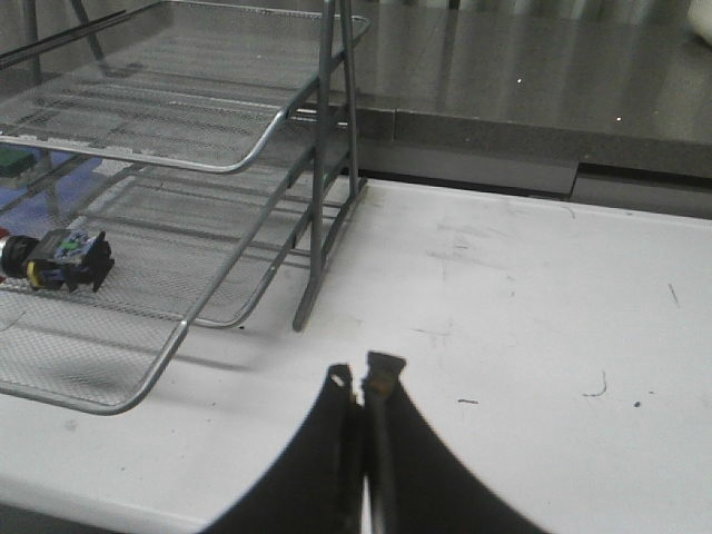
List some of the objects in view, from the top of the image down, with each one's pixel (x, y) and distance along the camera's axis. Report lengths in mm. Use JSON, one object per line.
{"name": "metal wire mesh rack", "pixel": [205, 140], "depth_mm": 417}
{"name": "black electronic device", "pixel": [70, 258], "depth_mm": 358}

